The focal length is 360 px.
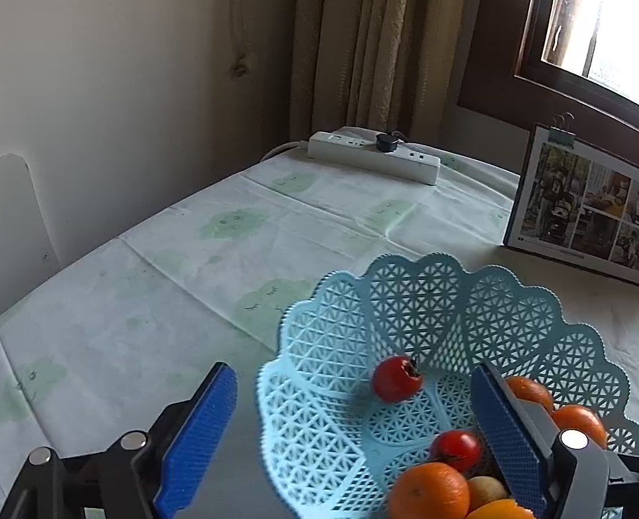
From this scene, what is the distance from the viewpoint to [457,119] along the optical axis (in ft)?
2.570

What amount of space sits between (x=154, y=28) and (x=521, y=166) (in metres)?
0.839

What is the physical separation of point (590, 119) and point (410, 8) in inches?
18.13

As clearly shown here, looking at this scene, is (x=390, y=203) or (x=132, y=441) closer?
(x=132, y=441)

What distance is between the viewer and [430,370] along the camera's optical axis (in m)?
0.223

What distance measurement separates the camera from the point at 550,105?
24.79 inches

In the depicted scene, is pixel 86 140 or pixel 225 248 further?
pixel 86 140

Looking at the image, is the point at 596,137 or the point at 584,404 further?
the point at 596,137

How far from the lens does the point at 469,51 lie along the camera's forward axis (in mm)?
682

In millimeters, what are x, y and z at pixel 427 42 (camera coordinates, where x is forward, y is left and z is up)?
(626, -214, 456)

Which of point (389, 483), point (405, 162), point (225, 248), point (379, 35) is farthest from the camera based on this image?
point (379, 35)

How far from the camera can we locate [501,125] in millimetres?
732

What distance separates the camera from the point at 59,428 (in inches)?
6.30

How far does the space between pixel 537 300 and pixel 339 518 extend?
188mm

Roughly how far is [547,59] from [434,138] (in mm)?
410

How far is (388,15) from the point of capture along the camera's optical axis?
582 millimetres

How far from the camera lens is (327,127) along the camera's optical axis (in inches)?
31.78

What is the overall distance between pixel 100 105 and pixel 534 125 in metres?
0.626

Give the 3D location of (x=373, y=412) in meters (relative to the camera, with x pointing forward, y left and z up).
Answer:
(0.196, -0.031, -0.090)

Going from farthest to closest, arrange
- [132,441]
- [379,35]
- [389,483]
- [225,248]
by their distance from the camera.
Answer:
1. [379,35]
2. [225,248]
3. [389,483]
4. [132,441]

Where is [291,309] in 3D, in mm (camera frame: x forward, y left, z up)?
(182, 14, -25)

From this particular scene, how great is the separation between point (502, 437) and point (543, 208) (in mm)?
341

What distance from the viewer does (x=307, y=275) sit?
11.62 inches
